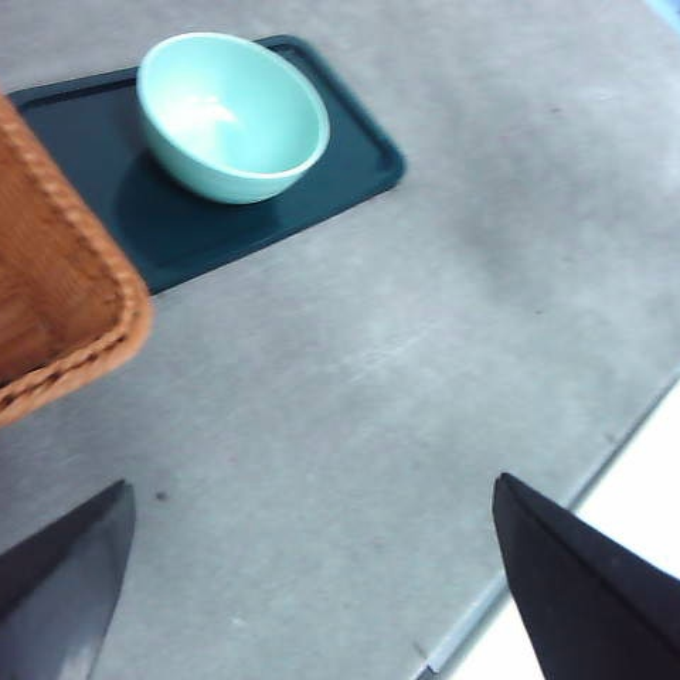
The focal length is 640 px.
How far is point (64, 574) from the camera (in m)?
0.09
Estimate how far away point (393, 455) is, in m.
0.40
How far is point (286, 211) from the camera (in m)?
0.45
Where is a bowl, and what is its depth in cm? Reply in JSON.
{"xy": [233, 116], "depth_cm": 46.6}
